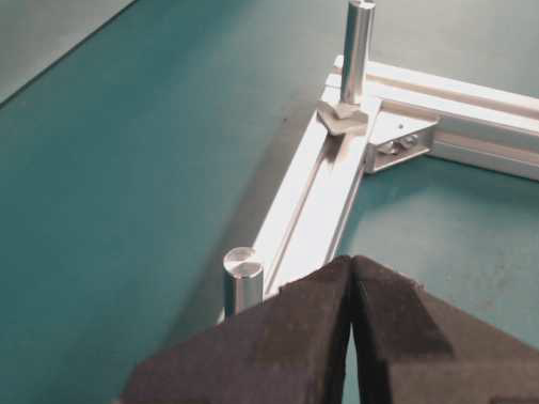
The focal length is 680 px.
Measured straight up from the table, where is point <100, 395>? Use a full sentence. Point <100, 395> is 0 millimetres above the table.
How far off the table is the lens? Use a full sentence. The camera is 228 millimetres above the table.
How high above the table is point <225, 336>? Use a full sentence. Point <225, 336> is 162 millimetres above the table.
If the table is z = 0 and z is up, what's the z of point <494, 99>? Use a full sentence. Relative to the table, the height of point <494, 99> is 27 millimetres.
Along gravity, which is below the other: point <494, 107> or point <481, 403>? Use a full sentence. The one that's lower is point <494, 107>.
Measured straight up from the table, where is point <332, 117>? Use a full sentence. Point <332, 117> is 33 millimetres above the table.
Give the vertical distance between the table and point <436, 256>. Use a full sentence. Measured up from the table, point <436, 256> is at 0 millimetres.
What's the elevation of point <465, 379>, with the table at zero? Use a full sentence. Relative to the table, the height of point <465, 379> is 173 millimetres.
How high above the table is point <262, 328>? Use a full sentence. Relative to the table, the height of point <262, 328> is 161 millimetres.
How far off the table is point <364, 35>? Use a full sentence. Relative to the table, the height of point <364, 35> is 70 millimetres.
